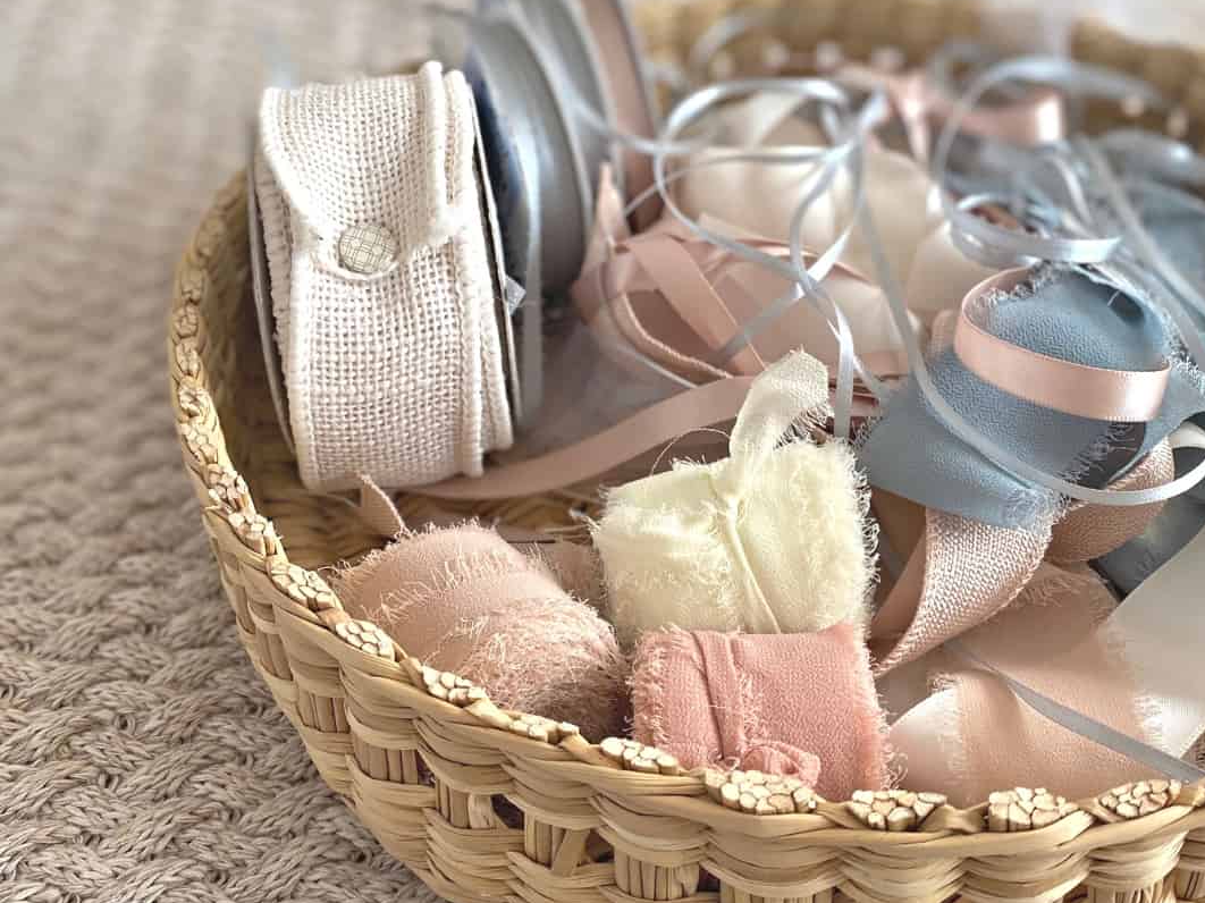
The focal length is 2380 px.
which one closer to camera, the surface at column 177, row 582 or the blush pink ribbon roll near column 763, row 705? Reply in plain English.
The nearer one is the blush pink ribbon roll near column 763, row 705.
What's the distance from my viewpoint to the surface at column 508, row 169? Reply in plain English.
It's roughly 52.8 centimeters from the lens.
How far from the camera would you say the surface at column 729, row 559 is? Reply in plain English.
Its depth is about 46.8 centimeters.
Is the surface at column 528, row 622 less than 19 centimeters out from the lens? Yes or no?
No
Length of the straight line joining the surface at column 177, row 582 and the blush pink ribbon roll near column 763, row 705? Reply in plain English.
My estimate is 15.4 centimeters.
